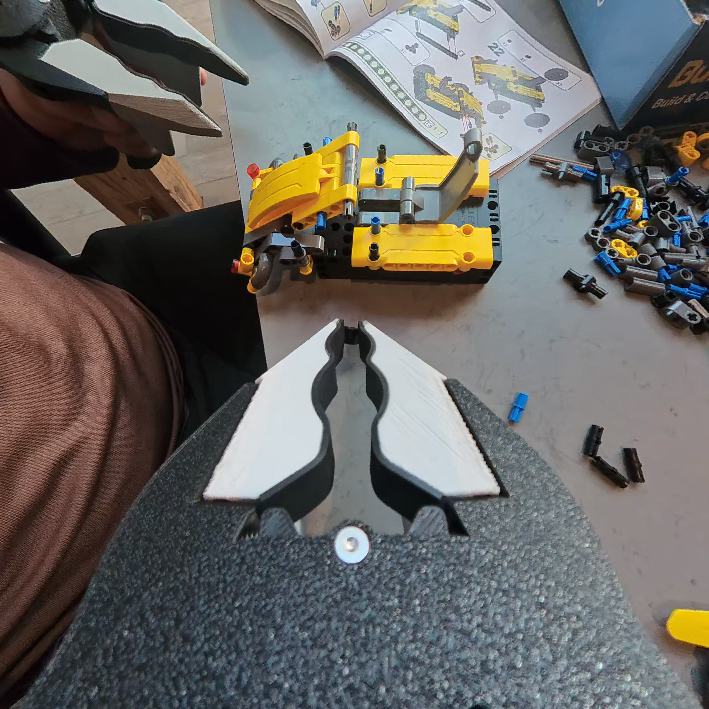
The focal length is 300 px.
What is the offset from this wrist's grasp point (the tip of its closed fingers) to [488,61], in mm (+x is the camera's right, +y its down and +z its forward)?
(103, -211, 76)

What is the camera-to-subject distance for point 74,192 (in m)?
1.141

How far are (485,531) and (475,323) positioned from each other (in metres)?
0.139

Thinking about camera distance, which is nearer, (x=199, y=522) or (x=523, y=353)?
(x=199, y=522)

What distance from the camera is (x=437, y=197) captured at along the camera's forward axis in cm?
16.2

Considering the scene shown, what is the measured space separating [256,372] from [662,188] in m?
0.356

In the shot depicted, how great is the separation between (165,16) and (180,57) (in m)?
0.019

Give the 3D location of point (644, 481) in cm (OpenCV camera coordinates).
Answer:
(14.0, 6.1, 14.4)

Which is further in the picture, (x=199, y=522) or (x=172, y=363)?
(x=172, y=363)

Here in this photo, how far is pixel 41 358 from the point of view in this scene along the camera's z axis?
18.3 centimetres

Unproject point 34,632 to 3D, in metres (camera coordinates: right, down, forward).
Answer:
(-0.191, 0.166, 0.178)

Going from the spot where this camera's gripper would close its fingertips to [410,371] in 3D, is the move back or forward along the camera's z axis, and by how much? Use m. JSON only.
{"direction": "back", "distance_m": 0.052}

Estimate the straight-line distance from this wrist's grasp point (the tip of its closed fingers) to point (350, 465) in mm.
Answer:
74

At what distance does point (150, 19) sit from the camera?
19.4 cm

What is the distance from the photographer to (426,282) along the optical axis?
18.6 cm

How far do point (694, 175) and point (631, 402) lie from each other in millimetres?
163

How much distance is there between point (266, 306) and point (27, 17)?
0.217m

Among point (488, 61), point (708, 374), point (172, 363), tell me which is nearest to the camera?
point (708, 374)

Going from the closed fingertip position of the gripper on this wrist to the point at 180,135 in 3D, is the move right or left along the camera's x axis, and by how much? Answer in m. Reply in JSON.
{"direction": "left", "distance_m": 0.694}

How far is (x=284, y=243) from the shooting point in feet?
0.533

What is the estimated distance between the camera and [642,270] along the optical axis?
0.170 meters

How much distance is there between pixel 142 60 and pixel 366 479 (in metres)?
0.332

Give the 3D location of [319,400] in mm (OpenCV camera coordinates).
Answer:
(-11, 14, 93)

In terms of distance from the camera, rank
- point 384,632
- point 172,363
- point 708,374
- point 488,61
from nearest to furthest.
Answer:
point 384,632, point 708,374, point 488,61, point 172,363

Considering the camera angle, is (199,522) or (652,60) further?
(652,60)

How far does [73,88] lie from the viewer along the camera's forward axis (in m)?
0.179

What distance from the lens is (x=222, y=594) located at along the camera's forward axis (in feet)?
0.149
